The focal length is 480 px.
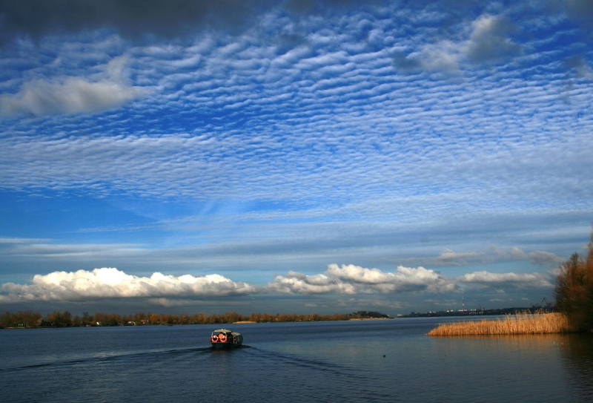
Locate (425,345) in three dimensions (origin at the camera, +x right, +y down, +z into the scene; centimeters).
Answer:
(1689, 1878, 6256)

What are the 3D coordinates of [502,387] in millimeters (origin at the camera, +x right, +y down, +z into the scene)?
(12761, 11496, 29719)

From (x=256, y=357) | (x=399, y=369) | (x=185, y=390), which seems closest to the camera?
(x=185, y=390)

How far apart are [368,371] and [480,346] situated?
69.6 ft

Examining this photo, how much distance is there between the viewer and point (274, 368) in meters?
44.6

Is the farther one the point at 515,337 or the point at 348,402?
the point at 515,337

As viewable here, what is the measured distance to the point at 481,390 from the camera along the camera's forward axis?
2909cm

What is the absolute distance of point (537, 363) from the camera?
3862 centimetres

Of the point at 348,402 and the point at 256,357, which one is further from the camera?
the point at 256,357

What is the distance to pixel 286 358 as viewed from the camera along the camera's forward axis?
177ft

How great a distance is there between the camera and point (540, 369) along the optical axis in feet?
117

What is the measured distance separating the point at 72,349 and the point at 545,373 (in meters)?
71.5

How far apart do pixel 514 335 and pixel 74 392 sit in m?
55.9

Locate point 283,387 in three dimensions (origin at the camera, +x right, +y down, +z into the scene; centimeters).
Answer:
(-89, 1272, 3275)

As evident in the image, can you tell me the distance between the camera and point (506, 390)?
28.5 meters

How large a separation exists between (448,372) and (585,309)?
35724 mm

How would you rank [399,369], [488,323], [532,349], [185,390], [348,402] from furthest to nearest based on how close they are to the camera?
[488,323], [532,349], [399,369], [185,390], [348,402]

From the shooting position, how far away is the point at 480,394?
91.0 feet

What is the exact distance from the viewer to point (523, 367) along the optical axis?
1458 inches

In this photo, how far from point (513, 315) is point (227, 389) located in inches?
1994

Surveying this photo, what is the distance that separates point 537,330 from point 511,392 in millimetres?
42825

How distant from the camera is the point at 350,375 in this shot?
37.4 metres

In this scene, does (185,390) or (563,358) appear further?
(563,358)
